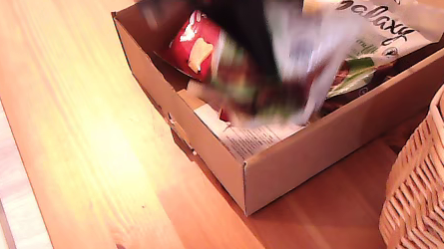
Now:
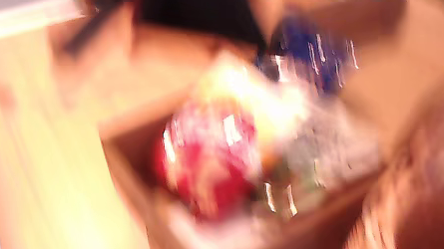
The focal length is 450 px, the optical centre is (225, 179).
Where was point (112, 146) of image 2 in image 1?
[127, 19]
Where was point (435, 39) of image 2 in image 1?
out of view
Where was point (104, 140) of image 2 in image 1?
[117, 11]
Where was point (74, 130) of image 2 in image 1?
[84, 6]
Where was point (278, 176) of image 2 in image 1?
hidden
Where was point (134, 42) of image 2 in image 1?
out of view
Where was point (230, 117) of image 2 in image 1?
out of view
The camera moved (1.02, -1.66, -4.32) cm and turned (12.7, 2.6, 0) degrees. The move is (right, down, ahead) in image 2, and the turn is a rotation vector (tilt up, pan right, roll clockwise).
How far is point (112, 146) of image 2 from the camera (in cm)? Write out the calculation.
In image 1: (127, 19)
Lens distortion: small
With the camera's turn undone = (127, 19) rotated by (-12.7, -2.6, 0) degrees = (111, 124)
Parallax in y = 124 - 146 = -22 px
Pixels from centre = 124 - 179 = -55 px
Depth = (focal length * move down - pixels from centre * move ahead) / parallax = (450 * (-1.66) - (-55) * (-4.32)) / (-22) = (-747 - 237.6) / (-22) = -984.6 / (-22) = 44.8 cm
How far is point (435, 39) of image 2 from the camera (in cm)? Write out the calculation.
In image 1: out of view, so can't triangulate
Estimated depth ≈ 59.6 cm
